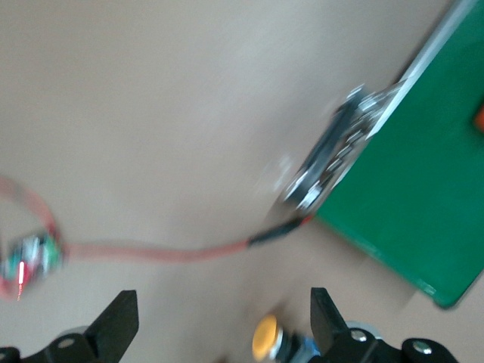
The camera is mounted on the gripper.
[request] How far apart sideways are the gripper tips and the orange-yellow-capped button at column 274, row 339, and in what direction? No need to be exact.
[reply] right 4 centimeters
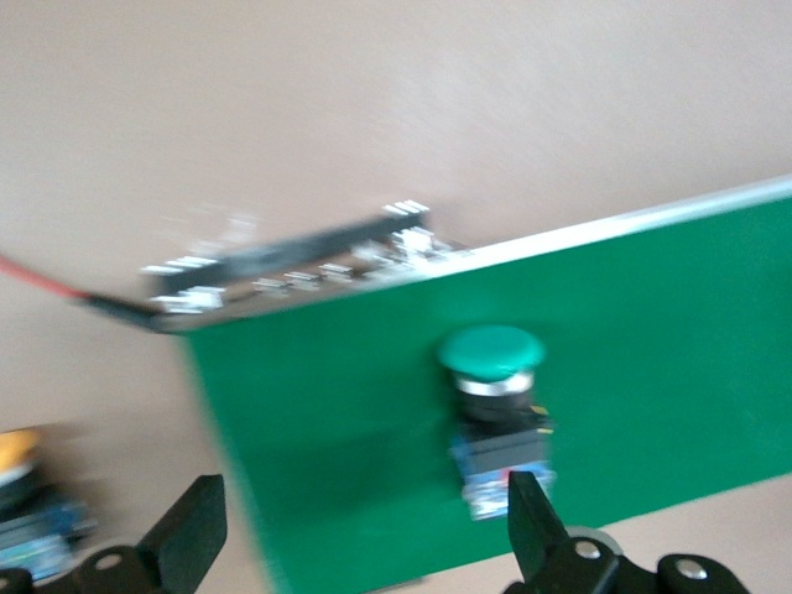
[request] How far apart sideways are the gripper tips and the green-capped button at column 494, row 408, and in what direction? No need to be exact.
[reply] right 5 centimeters
